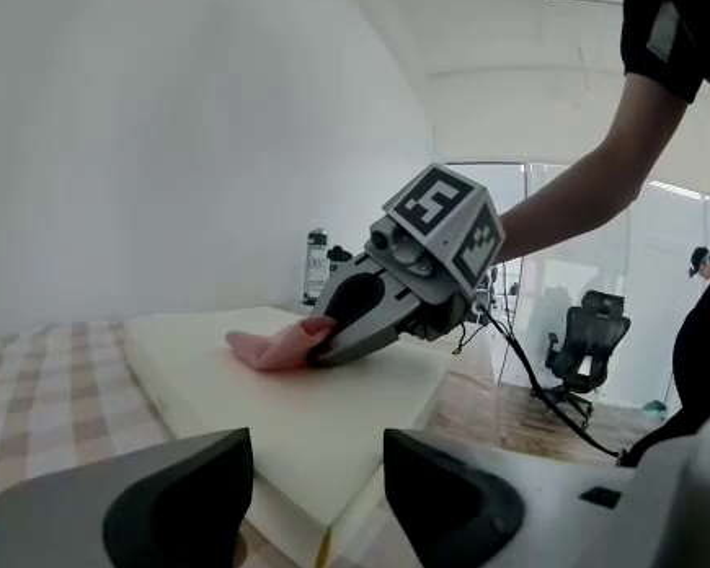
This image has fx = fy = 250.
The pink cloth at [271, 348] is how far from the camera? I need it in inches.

7.0 in.

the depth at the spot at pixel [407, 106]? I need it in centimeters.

158.8 cm.

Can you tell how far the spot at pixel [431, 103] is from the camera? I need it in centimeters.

227.9 cm.

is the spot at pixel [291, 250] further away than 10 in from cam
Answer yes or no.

Yes.

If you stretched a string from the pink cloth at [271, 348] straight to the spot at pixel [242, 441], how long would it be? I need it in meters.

0.109 m.

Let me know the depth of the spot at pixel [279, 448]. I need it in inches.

3.8 in.

